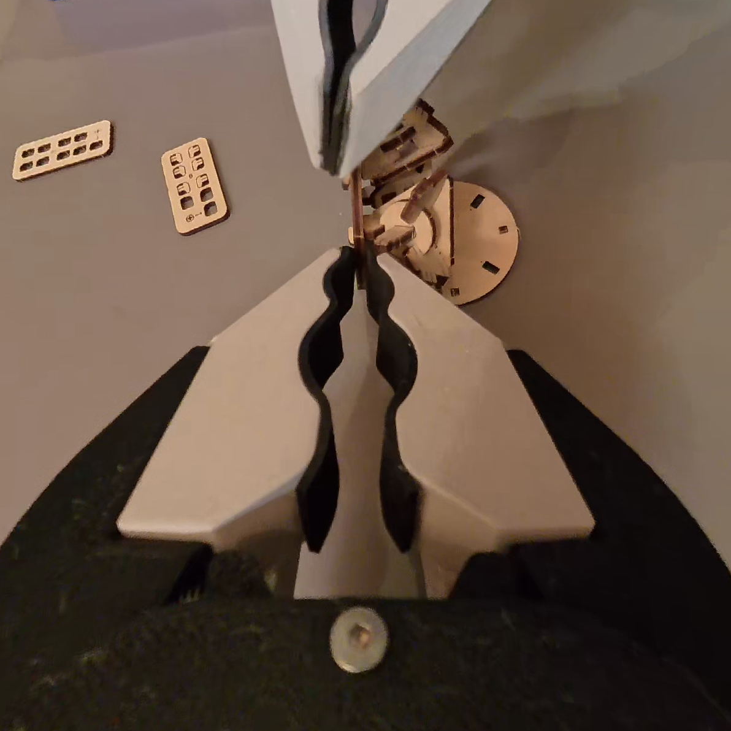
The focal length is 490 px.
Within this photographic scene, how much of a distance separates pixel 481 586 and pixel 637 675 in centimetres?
1.6

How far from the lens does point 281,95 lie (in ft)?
0.79

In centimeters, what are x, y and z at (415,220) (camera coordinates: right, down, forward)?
(1.4, -4.2, 13.6)

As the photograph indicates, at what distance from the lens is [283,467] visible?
7.5cm

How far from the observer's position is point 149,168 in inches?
9.33

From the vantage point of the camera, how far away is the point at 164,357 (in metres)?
0.20

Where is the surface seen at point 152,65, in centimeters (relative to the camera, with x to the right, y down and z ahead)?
(-12.3, -17.4, 26.4)

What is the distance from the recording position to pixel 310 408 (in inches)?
3.29

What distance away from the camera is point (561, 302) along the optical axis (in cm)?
18.0

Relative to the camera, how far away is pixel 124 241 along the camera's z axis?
22.4 cm

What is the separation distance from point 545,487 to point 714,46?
246 millimetres

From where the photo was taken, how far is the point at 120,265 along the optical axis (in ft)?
0.72

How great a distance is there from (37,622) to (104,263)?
198mm

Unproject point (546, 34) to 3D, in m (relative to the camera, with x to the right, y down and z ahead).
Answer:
(0.089, -0.164, 0.223)

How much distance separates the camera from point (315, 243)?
8.14 inches
